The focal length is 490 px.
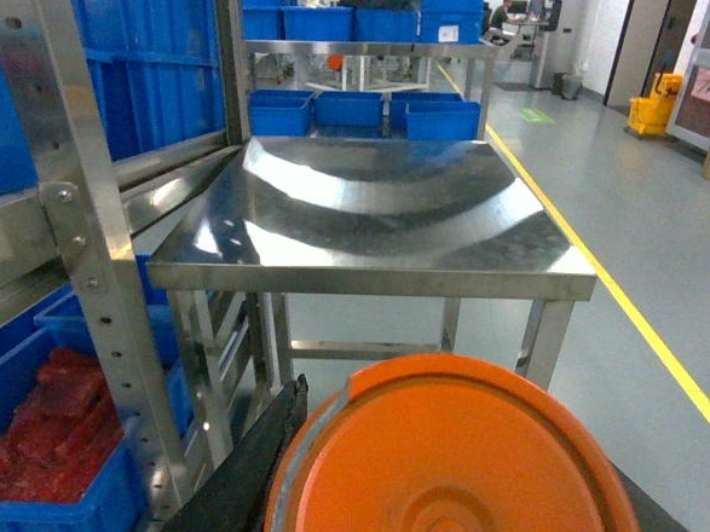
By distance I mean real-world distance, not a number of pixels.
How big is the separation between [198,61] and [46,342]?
663mm

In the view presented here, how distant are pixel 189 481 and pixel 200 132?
26.74 inches

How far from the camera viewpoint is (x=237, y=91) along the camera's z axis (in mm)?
1031

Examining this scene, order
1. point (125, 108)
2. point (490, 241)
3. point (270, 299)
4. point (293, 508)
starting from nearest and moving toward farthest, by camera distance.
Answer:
point (293, 508) → point (490, 241) → point (125, 108) → point (270, 299)

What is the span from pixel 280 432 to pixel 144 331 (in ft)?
1.856

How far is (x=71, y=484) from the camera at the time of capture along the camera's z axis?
73.9 cm

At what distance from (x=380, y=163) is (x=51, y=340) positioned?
0.790 metres

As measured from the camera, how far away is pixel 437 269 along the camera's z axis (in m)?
0.591

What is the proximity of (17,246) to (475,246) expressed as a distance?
512 mm

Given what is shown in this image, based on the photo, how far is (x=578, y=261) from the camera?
1.985ft

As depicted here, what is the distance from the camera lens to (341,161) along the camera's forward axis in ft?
3.174

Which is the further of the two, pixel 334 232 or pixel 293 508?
pixel 334 232

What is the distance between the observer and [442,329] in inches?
54.93

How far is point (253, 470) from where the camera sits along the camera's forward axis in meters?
0.065

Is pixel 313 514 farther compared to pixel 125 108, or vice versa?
pixel 125 108

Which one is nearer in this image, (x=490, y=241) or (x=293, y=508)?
(x=293, y=508)

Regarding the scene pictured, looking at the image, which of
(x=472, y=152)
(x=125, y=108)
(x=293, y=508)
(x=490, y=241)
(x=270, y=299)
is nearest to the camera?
(x=293, y=508)

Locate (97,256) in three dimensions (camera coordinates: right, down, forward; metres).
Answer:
(-0.263, -0.009, 0.495)

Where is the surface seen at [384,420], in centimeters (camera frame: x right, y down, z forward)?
(0.4, 2.1, 6.5)

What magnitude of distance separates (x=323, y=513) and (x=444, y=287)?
1.781 ft

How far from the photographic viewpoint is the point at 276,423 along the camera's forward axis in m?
0.071

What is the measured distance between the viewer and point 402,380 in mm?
67

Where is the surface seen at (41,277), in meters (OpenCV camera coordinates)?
(-0.308, 0.011, 0.475)
